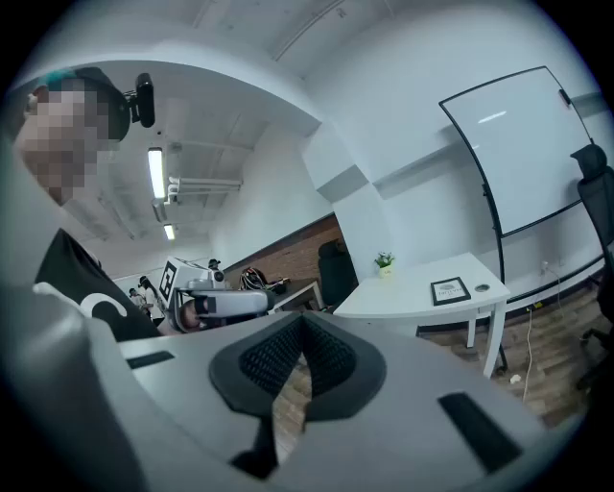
In the depth comparison of point x=253, y=166 and point x=231, y=261, the closer one is point x=253, y=166.
In the depth comparison of point x=400, y=208 and point x=330, y=296, the closer one is point x=400, y=208.
In the depth comparison of point x=347, y=258 and point x=184, y=233, the closer one is point x=347, y=258.
Point x=284, y=206 appears at a camera distance of 1.9 m.
The real-world distance between point x=330, y=296 and point x=184, y=233 is approximately 5.0 m.
distance from point x=253, y=166 to point x=231, y=261 is roughly 2.5 m
Point x=400, y=208 and point x=284, y=206 sit about 1.3 m from each other.
